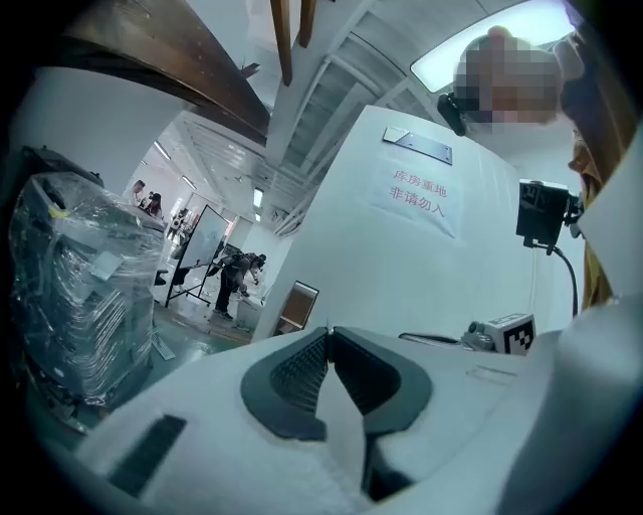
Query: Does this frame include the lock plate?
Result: Yes
